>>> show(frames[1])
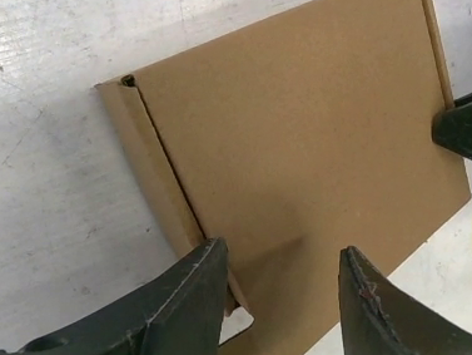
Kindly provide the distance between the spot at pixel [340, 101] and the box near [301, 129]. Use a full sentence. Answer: A straight line from the spot at pixel [340, 101] to the box near [301, 129] would be 2.0 centimetres long.
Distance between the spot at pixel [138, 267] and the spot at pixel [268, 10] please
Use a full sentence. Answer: The straight-line distance between the spot at pixel [138, 267] and the spot at pixel [268, 10] is 10.6 centimetres.
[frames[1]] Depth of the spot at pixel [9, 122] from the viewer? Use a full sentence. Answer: The spot at pixel [9, 122] is at a depth of 15.3 centimetres.
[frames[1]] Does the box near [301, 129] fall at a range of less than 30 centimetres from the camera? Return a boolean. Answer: True
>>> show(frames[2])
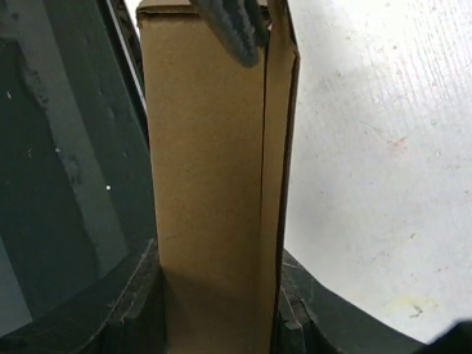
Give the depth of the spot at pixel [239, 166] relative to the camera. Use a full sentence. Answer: The distance from the camera to the spot at pixel [239, 166] is 10.2 centimetres.
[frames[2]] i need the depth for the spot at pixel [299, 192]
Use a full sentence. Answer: Seen from the camera, the spot at pixel [299, 192] lies at a depth of 31.2 centimetres.
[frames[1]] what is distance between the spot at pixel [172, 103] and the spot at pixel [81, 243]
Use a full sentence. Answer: distance from the spot at pixel [172, 103] to the spot at pixel [81, 243] is roughly 5.8 centimetres
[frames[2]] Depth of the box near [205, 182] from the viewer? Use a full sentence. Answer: The box near [205, 182] has a depth from the camera of 10.4 centimetres.
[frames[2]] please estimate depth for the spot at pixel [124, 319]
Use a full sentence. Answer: Measured from the camera, the spot at pixel [124, 319] is 8.2 centimetres away.
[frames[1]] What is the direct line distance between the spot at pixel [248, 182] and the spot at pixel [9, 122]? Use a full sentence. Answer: The spot at pixel [248, 182] and the spot at pixel [9, 122] sit about 7.2 centimetres from each other.
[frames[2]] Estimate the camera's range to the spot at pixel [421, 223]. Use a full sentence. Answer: The range from the camera to the spot at pixel [421, 223] is 30.0 centimetres.
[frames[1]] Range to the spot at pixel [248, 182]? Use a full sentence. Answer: Along the camera's viewing axis, the spot at pixel [248, 182] is 15.7 centimetres out.
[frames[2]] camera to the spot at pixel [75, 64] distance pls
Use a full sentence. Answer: Along the camera's viewing axis, the spot at pixel [75, 64] is 32.6 centimetres out.
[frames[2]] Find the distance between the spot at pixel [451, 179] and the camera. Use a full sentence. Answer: The spot at pixel [451, 179] is at a depth of 29.2 centimetres.
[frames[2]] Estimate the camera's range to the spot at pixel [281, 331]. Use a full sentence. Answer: The camera's distance to the spot at pixel [281, 331] comes out to 8.3 centimetres.
